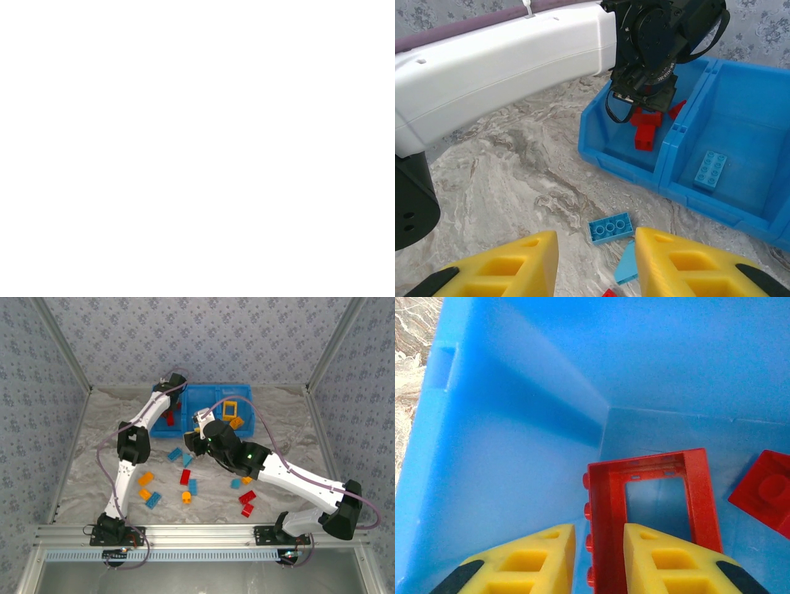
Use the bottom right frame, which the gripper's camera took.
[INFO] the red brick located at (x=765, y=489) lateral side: right
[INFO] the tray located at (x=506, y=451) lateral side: left
